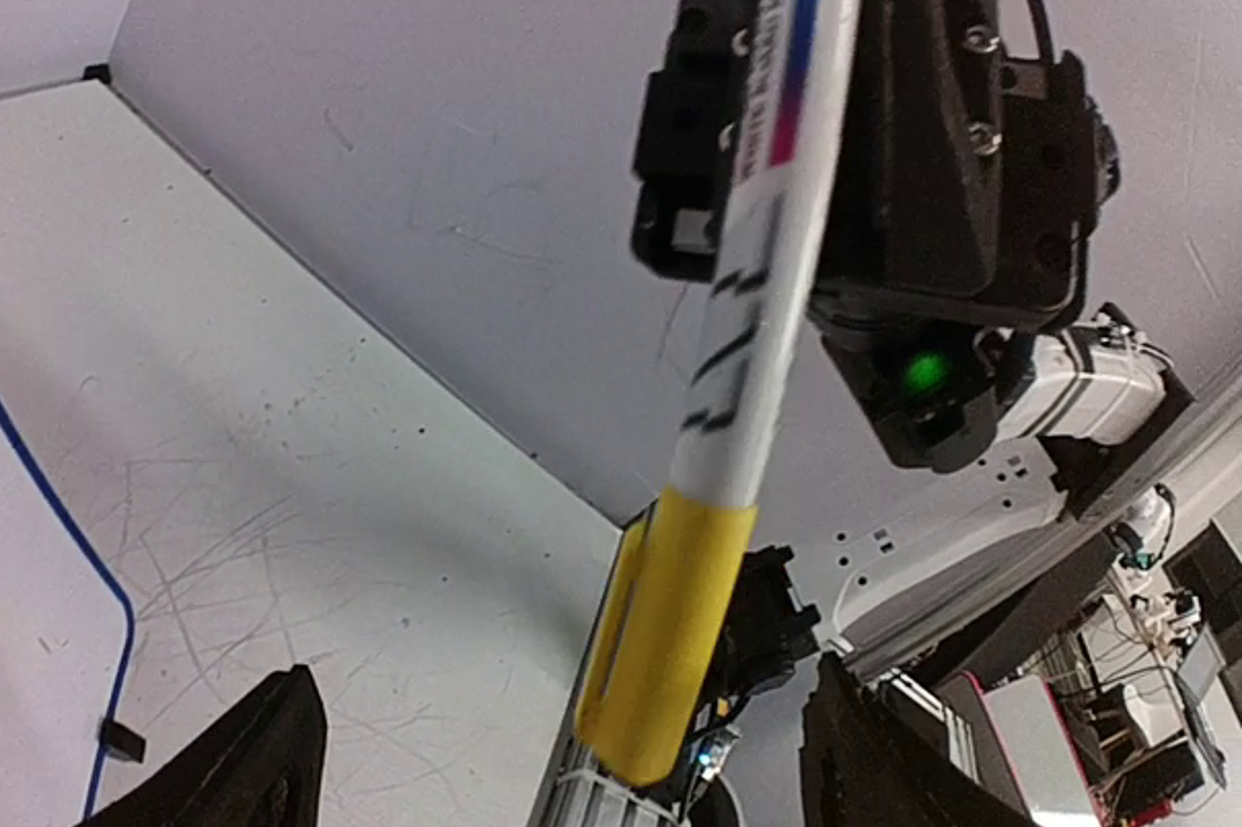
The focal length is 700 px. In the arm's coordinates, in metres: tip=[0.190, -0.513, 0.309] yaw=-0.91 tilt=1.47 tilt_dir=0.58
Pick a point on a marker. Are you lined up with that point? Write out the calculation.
Marker: at (759, 315)
Going straight down, the gripper lands: below the image
Error right in the image ≈ -0.023 m
Error up in the image ≈ 0.004 m
Image right, in the arm's axes = (cos(yaw), sin(yaw)) = (cos(-0.91), sin(-0.91)) = (0.614, -0.790)
Image up, in the arm's axes = (-sin(yaw), cos(yaw)) = (0.790, 0.614)
Move = error right * image right + error up * image up = -0.023 * (0.614, -0.790) + 0.004 * (0.790, 0.614) = (-0.011, 0.021) m
Target = tip + move = (0.190, -0.513) + (-0.011, 0.021) = (0.179, -0.492) m
Length of the move = sqrt((-0.011)^2 + 0.021^2) = 0.024 m
Lined up (within 0.02 m)? 0.024 >= 0.02, so no
